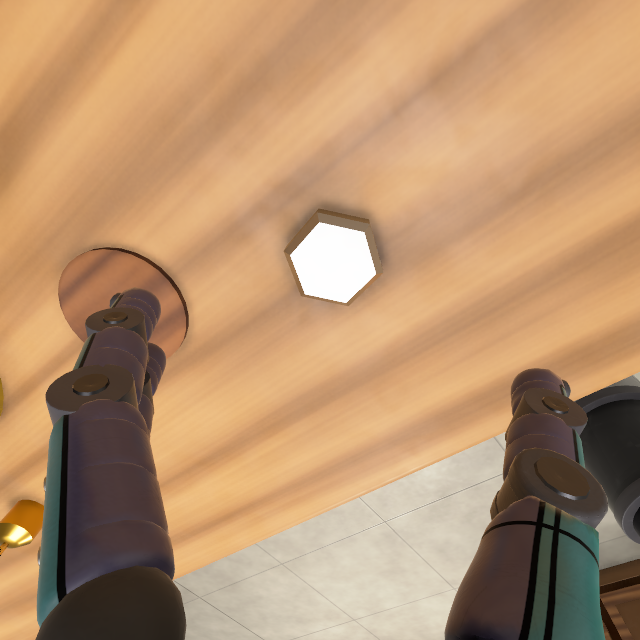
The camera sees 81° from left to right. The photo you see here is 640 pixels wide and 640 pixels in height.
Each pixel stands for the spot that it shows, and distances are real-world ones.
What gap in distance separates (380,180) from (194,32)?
0.332 feet

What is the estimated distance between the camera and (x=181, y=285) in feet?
0.70

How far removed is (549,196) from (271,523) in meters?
0.30

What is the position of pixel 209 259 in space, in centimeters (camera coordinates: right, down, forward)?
(-6.1, -3.3, 20.4)

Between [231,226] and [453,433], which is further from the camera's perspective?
[453,433]

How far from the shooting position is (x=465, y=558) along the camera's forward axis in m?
1.68

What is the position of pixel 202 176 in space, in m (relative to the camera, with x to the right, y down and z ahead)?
(-0.058, -0.071, 0.184)

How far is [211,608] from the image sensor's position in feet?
6.74

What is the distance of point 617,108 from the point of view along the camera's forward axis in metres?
0.16

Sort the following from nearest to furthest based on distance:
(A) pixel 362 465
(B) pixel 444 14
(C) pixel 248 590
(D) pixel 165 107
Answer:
(B) pixel 444 14 < (D) pixel 165 107 < (A) pixel 362 465 < (C) pixel 248 590

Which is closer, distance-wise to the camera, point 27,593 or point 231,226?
point 231,226

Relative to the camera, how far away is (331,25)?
6.01 inches

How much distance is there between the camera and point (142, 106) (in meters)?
0.17

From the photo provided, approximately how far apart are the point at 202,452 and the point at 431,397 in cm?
16.9

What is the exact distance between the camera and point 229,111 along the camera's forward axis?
6.69 inches

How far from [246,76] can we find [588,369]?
24.0cm

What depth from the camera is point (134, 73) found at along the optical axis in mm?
166

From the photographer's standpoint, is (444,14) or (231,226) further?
(231,226)

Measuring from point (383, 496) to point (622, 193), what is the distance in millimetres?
1576

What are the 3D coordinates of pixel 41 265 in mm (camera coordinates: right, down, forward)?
(-160, -31, 213)

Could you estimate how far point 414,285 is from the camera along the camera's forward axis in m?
0.20

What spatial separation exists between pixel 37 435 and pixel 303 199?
0.27m

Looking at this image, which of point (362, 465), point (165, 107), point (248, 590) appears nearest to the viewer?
point (165, 107)
